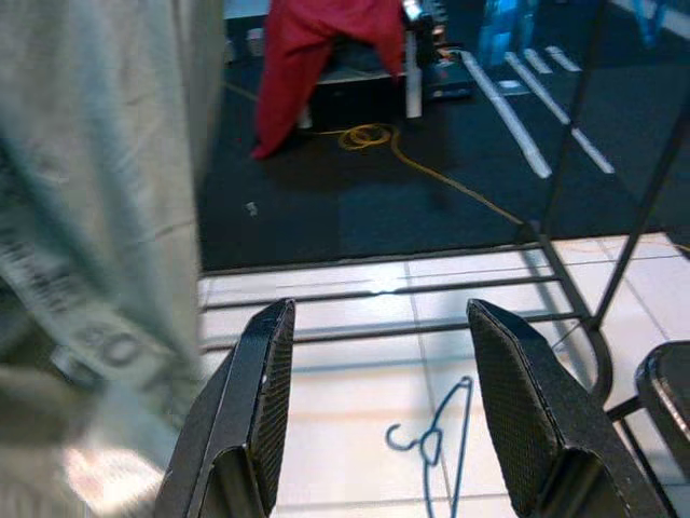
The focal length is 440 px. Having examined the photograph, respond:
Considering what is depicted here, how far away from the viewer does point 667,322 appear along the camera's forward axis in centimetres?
90.0

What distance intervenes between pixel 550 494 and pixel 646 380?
1.804 ft

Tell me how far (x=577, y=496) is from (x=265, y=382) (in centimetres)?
5.5

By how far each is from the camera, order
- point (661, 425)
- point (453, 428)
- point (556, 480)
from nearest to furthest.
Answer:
point (556, 480)
point (661, 425)
point (453, 428)

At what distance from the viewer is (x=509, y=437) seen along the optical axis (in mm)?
82

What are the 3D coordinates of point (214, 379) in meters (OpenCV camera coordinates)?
(-0.024, 0.024, 0.080)

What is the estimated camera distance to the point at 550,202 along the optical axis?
0.975 metres

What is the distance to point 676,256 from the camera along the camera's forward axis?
101.3 centimetres

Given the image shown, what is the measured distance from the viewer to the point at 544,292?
0.995 metres

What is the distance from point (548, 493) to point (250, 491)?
0.048m

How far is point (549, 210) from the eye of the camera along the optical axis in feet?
3.218

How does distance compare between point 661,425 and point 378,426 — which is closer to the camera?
point 661,425

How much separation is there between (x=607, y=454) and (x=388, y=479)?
81.8cm

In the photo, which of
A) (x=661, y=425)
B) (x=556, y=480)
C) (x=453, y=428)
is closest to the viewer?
(x=556, y=480)

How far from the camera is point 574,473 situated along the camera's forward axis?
67 mm

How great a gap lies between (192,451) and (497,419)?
6.1cm

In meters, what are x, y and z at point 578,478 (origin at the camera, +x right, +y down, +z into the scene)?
(0.036, 0.035, 0.067)

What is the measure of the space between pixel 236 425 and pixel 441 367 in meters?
0.883

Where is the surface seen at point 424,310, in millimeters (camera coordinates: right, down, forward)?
(179, 135, 993)

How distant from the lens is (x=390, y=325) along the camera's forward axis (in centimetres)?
97.5

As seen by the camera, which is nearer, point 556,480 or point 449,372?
point 556,480

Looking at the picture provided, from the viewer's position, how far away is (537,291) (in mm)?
1000

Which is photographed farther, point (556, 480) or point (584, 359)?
point (584, 359)
